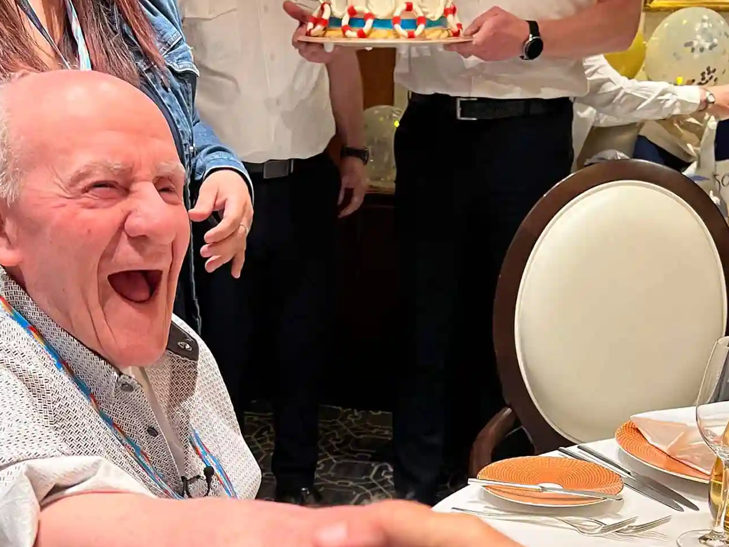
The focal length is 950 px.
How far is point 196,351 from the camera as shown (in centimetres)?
124

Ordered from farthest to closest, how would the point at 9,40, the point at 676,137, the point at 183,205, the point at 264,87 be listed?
1. the point at 676,137
2. the point at 264,87
3. the point at 9,40
4. the point at 183,205

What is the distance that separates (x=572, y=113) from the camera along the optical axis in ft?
8.43

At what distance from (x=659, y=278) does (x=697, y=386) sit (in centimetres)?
21

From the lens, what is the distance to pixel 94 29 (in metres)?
1.45

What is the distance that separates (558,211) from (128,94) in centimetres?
101

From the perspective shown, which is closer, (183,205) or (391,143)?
(183,205)

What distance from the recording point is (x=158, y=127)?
104cm

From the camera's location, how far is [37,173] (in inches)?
38.0

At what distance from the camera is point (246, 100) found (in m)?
2.51

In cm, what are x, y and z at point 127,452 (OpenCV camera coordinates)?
(-25, 19, 99)

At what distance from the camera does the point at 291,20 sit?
2577 millimetres

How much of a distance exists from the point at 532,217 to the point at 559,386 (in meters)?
0.32

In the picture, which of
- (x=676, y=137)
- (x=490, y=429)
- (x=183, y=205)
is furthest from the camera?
(x=676, y=137)

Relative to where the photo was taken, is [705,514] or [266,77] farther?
[266,77]

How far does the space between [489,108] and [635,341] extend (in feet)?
2.73

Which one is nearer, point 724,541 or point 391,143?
point 724,541

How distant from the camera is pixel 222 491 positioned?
1.16 m

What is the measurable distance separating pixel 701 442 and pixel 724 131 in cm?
205

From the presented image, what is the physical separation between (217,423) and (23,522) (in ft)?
1.96

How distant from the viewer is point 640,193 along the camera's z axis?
6.06 feet

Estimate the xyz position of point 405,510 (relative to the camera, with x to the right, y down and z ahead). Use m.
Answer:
(0.02, 0.12, 0.49)

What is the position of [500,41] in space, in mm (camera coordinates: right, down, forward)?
(319, -546, 2259)
